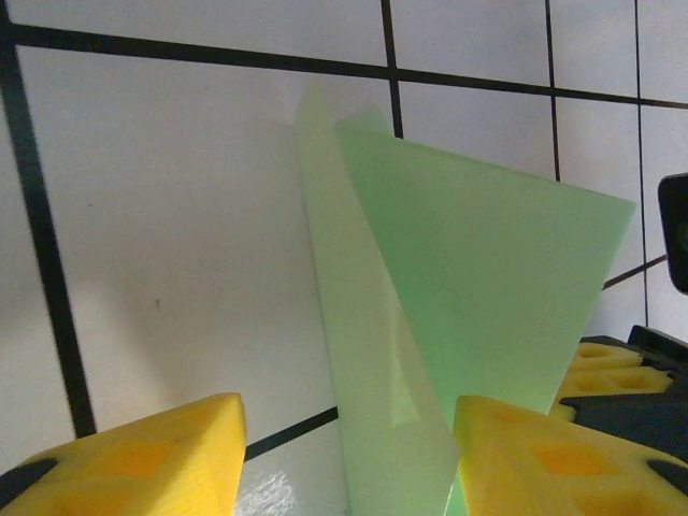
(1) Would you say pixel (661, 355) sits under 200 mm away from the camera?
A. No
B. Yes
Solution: B.
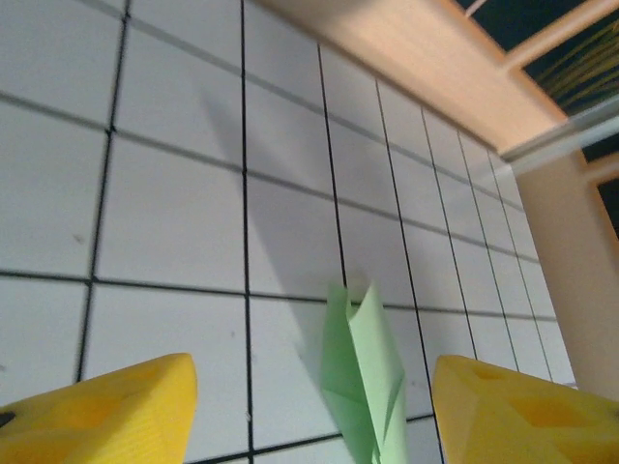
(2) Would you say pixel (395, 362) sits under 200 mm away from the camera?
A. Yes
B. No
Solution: B.
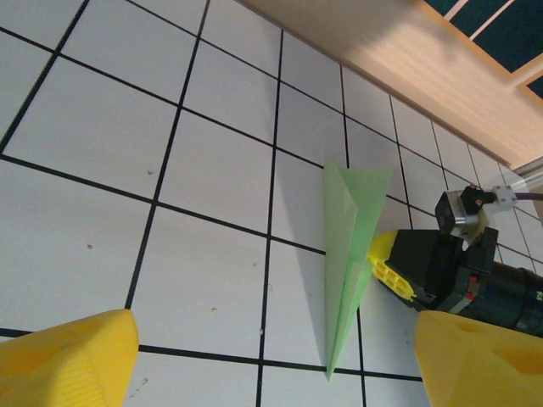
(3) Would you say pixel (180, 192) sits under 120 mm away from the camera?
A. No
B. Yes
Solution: A.
